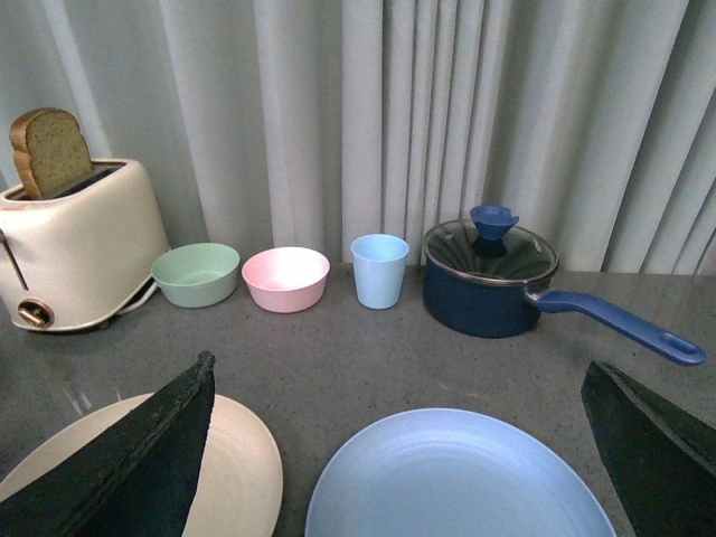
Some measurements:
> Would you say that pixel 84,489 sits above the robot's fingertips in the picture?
No.
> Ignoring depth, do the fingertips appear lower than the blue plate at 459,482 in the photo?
No.
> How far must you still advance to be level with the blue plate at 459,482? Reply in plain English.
Counting only the direction the gripper points, the blue plate at 459,482 is ahead of the jaw tips by 16.0 centimetres.
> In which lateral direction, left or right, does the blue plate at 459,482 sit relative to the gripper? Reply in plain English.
Relative to the gripper, the blue plate at 459,482 is on the right.
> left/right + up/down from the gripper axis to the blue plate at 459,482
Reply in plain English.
The in-plane displacement from the gripper axis to the blue plate at 459,482 amounts to 7.7 centimetres right and 27.0 centimetres down.
